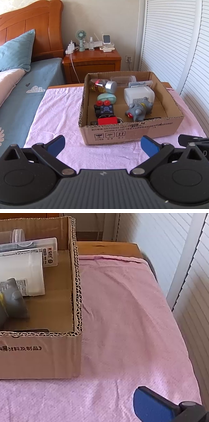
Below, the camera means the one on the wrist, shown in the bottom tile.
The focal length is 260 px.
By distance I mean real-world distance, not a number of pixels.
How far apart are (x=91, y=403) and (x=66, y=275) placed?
0.627 ft

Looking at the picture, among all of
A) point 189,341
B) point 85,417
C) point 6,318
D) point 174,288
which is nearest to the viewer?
point 85,417

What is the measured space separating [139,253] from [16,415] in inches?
13.91

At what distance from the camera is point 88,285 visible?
391mm

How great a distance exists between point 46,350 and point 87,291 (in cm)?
17.1

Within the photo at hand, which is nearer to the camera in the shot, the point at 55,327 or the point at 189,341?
the point at 55,327

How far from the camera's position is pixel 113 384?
282 millimetres

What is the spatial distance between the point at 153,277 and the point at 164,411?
1.124 ft

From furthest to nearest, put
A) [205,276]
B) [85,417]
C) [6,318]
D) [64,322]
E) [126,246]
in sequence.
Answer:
[205,276] > [126,246] > [64,322] > [6,318] > [85,417]

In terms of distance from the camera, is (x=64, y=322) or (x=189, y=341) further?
(x=189, y=341)

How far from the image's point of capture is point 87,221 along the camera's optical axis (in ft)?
4.551

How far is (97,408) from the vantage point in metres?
0.261

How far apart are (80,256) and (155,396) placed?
0.355m

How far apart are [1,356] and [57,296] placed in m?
0.129

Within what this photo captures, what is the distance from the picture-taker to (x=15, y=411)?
0.245 m

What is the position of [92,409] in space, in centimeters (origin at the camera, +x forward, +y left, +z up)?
(25.9, 1.1, -9.5)

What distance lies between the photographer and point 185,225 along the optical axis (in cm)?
69.0

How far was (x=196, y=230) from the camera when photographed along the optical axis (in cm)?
57.9

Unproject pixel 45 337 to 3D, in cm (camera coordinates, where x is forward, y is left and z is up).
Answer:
(21.6, 4.9, -1.7)

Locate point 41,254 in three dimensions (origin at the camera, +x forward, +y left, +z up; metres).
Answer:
(0.334, 0.082, 0.085)

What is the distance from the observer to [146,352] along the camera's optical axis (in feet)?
1.037

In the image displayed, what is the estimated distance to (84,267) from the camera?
419 millimetres
